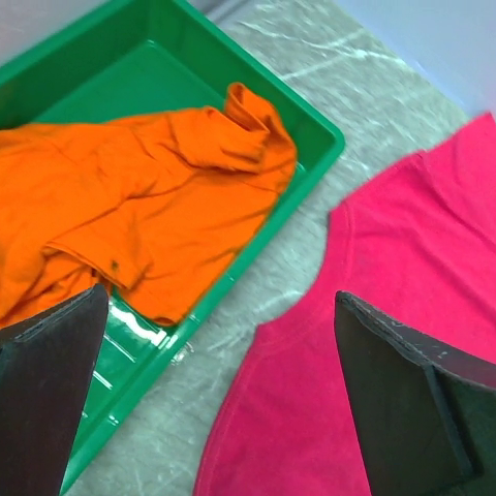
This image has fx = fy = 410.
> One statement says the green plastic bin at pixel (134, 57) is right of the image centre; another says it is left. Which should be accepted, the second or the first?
the second
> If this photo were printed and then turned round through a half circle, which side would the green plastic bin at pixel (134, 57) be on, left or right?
right
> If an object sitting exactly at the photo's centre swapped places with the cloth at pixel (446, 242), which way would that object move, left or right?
right
